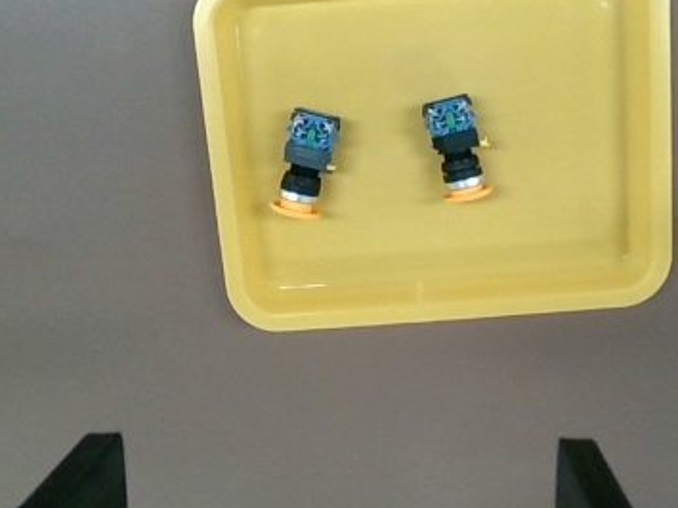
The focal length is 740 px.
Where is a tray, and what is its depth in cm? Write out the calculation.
Pixel: (552, 33)
Opposite edges: (211, 155), (668, 119)
Size in pixels = √((668 − 211)² + (155 − 119)²) = 458 px
Actual size ≈ 33.0 cm
Depth = focal length × actual size ÷ size in pixels = 740 × 33.0 ÷ 458 = 53.3 cm
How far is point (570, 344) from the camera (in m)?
0.588
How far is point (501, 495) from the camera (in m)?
0.614
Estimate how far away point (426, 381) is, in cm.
59.5
